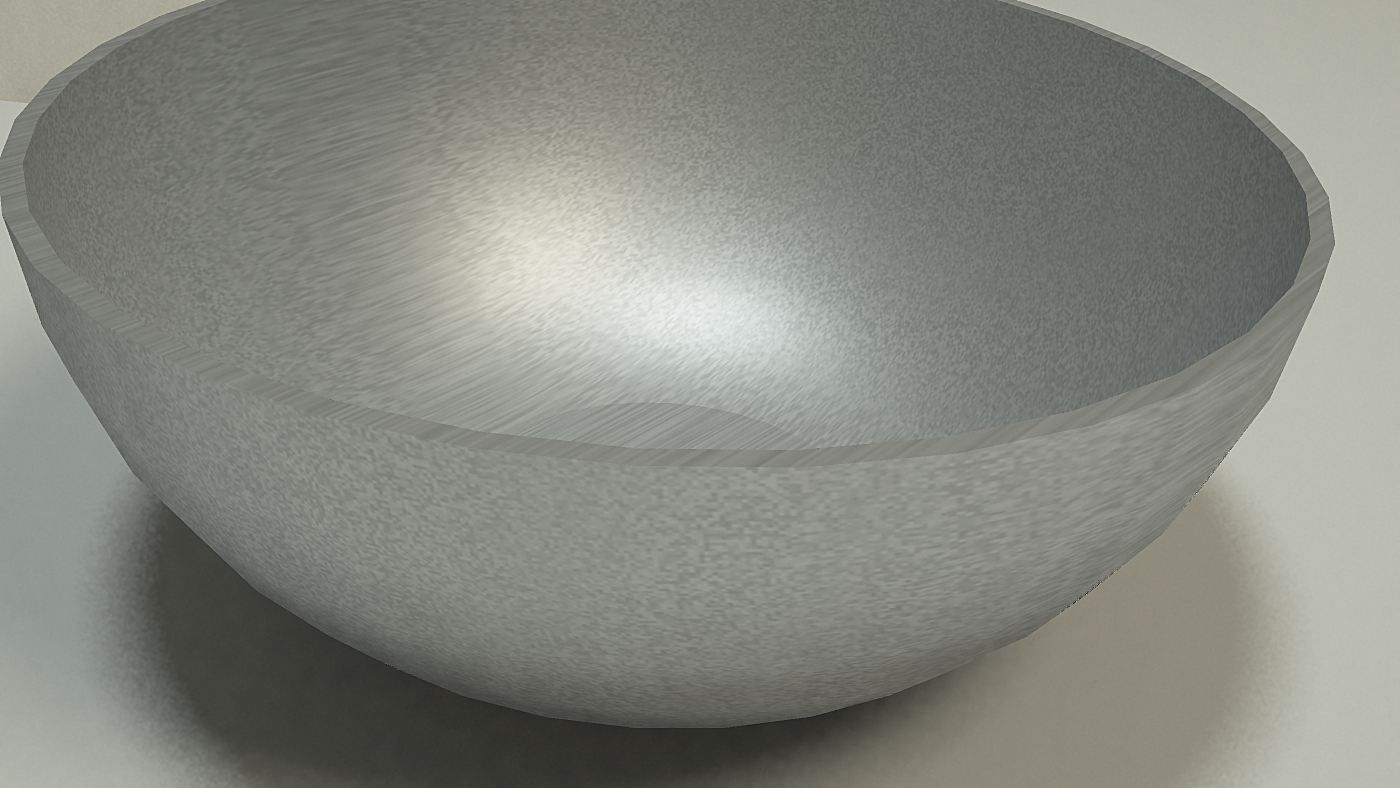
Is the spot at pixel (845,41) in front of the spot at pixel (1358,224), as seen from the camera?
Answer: yes
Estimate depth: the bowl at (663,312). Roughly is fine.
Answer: The depth of the bowl at (663,312) is 12 in.
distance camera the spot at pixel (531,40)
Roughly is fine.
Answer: The camera sees the spot at pixel (531,40) at a depth of 12 in.
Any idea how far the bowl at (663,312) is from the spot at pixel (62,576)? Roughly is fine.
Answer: Straight-line distance, the bowl at (663,312) to the spot at pixel (62,576): 5 in.
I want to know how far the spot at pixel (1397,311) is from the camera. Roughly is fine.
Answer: The spot at pixel (1397,311) appears at a camera distance of 14 in.
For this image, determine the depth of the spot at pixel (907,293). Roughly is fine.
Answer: The spot at pixel (907,293) lies at roughly 11 in from the camera.
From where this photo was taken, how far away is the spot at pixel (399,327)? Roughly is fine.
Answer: Along the camera's viewing axis, the spot at pixel (399,327) is 11 in out.
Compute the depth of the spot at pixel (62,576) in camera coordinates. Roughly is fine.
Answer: The depth at the spot at pixel (62,576) is 10 in.
